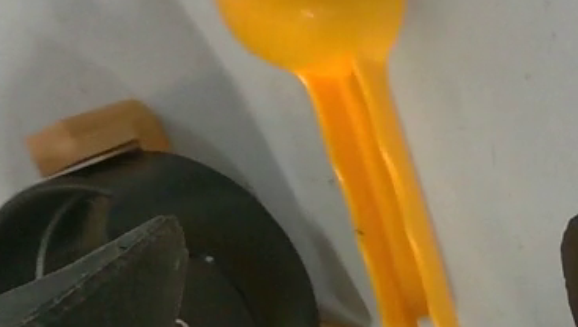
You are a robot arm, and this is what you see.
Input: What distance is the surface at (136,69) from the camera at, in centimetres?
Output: 27.6 centimetres.
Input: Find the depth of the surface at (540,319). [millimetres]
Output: 230 millimetres.
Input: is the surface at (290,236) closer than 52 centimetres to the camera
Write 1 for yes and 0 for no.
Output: 1
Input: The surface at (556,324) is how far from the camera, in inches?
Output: 9.0 inches.
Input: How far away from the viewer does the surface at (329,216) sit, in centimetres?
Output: 25.5 centimetres.
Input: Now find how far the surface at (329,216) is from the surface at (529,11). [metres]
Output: 0.103 metres.
